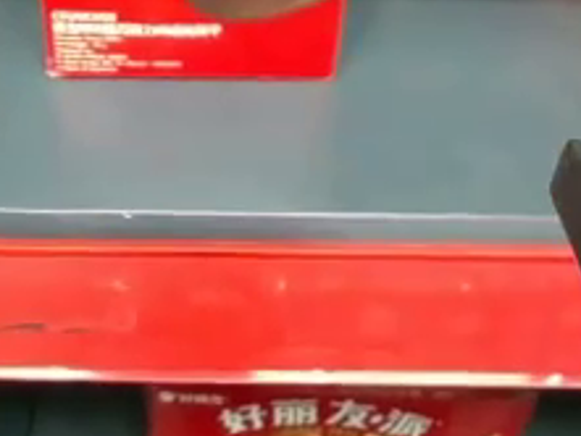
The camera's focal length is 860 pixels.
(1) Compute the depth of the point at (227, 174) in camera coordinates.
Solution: 9.8 in
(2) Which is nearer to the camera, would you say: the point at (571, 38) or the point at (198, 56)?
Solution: the point at (198, 56)
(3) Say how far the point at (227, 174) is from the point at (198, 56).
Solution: 2.2 in
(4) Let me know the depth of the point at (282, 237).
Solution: 9.4 in
